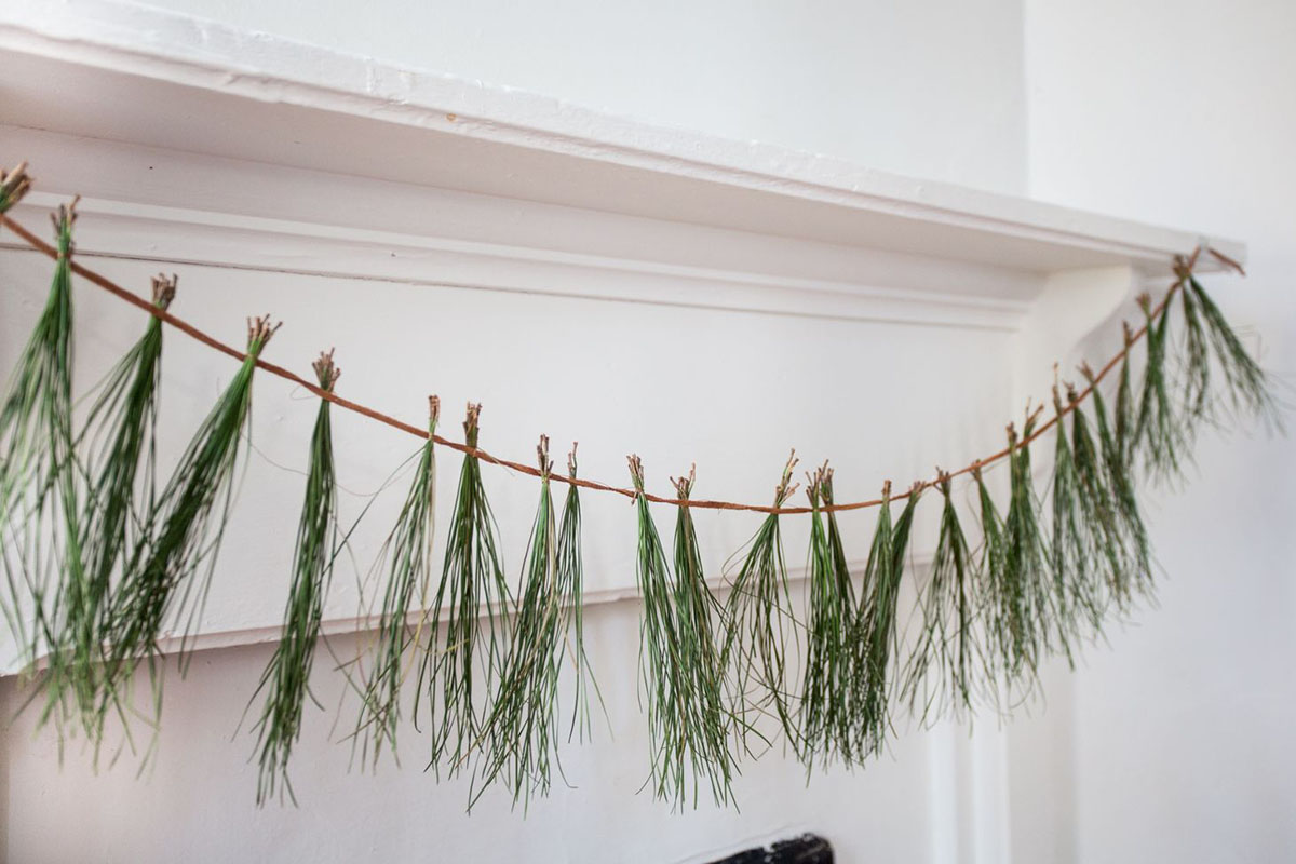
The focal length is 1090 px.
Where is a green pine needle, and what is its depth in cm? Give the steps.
Position in the image: (112, 512)
Endpoints: (85, 733), (160, 274)
Apparent size = √((160 - 85)² + (733 - 274)²) = 465 px
Physical size ≈ 22.0 cm
Distance from the camera = focal length × physical size / apparent size = 1090 × 22.0 / 465 = 51.6 cm
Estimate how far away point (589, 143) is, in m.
0.589
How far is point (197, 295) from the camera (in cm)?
58.9
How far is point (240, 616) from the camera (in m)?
0.601
